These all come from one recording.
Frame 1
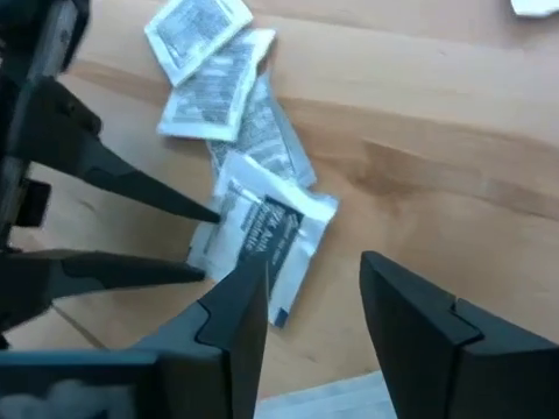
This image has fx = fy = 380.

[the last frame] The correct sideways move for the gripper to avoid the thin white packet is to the right.
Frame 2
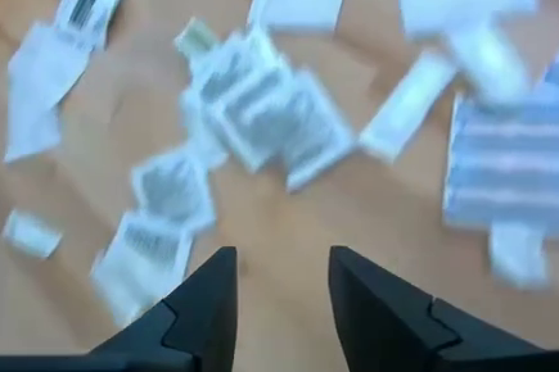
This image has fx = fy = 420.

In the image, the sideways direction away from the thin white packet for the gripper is left.
